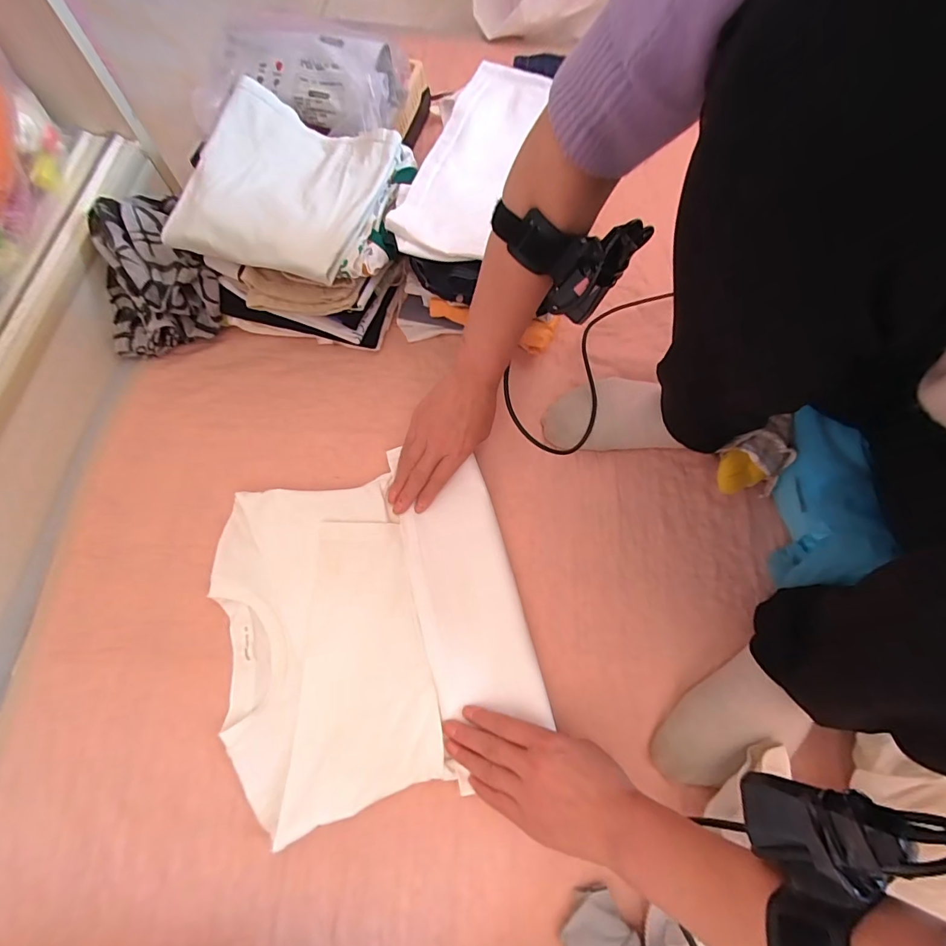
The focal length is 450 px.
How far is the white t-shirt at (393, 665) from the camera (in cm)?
44.6
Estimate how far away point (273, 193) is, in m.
0.449
